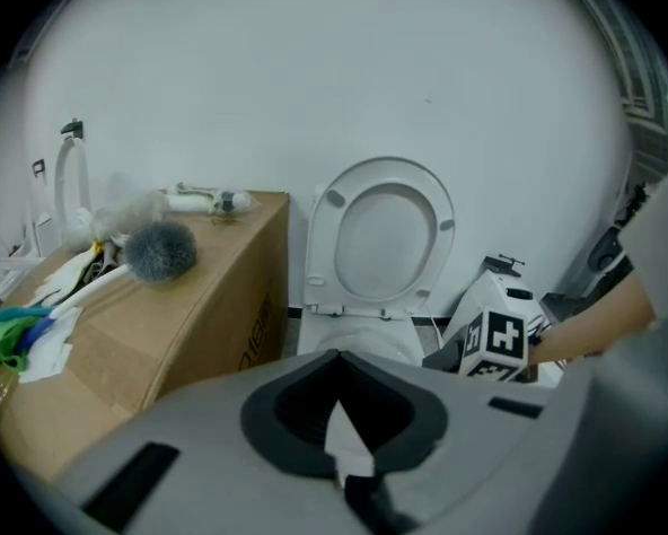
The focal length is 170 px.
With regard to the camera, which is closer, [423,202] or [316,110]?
[423,202]

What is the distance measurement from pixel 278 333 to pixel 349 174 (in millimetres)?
572

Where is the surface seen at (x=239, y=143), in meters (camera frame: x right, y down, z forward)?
(-0.299, -0.387, 0.429)

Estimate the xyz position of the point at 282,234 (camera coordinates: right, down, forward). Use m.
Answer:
(-0.161, -0.104, 0.518)

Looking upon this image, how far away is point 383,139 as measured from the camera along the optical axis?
1.422 ft

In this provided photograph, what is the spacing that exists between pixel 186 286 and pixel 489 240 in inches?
41.51

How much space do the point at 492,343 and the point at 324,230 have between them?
1.101 ft

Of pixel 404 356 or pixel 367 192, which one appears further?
pixel 404 356

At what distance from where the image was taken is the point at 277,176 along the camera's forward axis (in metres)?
0.50

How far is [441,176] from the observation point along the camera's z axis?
0.49m

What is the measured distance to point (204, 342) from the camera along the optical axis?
165 millimetres

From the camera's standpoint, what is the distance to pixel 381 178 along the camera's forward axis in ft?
1.01

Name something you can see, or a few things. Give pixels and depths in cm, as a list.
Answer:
- toilet [359, 340]: 52.7 cm

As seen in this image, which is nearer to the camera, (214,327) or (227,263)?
(214,327)

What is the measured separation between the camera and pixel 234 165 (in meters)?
0.47

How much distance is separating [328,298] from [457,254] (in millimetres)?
646

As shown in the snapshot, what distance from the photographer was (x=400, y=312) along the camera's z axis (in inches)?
19.32

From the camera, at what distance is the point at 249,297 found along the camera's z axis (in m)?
0.32
